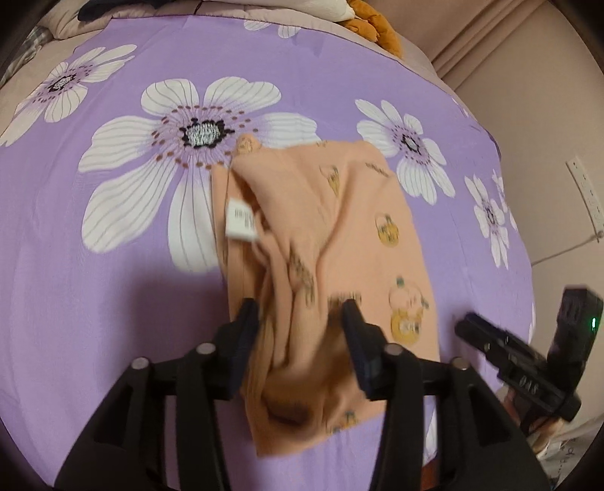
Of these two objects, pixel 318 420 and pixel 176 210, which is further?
pixel 176 210

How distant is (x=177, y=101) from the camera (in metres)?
0.18

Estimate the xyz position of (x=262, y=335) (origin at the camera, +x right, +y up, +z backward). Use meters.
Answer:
(-0.020, -0.044, -0.108)

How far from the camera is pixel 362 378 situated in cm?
7.2

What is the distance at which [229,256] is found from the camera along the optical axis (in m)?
0.13

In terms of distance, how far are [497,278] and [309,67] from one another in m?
0.53

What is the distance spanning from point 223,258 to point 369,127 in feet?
0.95

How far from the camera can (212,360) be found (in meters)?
0.07

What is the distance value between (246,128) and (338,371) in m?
0.22

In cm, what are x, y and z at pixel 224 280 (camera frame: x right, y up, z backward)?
(-5.0, -2.2, -14.2)

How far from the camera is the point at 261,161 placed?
13.9 centimetres

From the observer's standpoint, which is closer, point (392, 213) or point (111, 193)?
point (111, 193)

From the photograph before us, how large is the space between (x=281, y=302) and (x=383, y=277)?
0.272 ft

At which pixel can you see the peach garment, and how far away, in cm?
(325,242), 13.4 cm

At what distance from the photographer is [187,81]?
0.655ft

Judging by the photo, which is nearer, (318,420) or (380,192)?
(318,420)

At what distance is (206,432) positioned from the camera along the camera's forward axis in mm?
41

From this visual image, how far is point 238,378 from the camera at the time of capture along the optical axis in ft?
0.23
